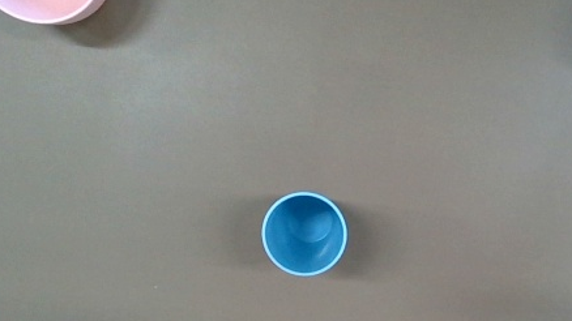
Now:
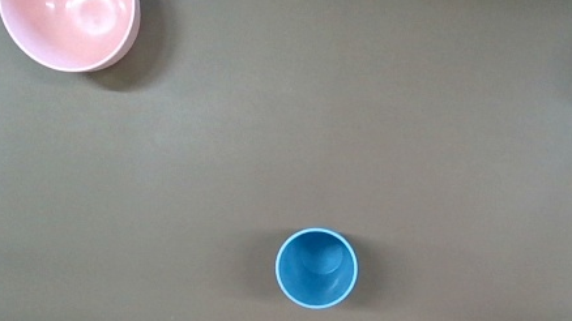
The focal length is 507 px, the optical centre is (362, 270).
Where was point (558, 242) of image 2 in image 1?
[552, 209]
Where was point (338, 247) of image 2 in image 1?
[327, 213]
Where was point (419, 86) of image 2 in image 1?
[412, 45]
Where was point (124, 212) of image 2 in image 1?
[104, 176]
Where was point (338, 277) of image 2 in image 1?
[327, 244]
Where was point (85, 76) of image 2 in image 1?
[57, 29]
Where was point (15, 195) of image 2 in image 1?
out of view
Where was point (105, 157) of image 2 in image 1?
[82, 117]
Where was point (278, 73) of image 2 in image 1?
[264, 30]
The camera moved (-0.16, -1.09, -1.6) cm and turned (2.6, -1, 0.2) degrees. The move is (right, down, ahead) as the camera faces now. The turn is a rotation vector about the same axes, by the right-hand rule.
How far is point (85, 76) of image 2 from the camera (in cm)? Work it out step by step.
Same point in image 1: (57, 29)
Lens distortion: small
Corrected for the turn = (57, 29) rotated by (-2.6, 1, -0.2) degrees = (74, 60)
Parallax in y = 60 - 76 = -16 px
Pixels from centre = 60 - 270 = -210 px
Depth = (focal length * move down - pixels from centre * move ahead) / parallax = (507 * (-1.09) - (-210) * (-1.6)) / (-16) = (-552.63 - 336) / (-16) = -888.63 / (-16) = 55.5 cm
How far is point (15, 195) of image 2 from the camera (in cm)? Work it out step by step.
Same point in image 1: out of view, so can't triangulate
Estimated depth ~ 58.3 cm
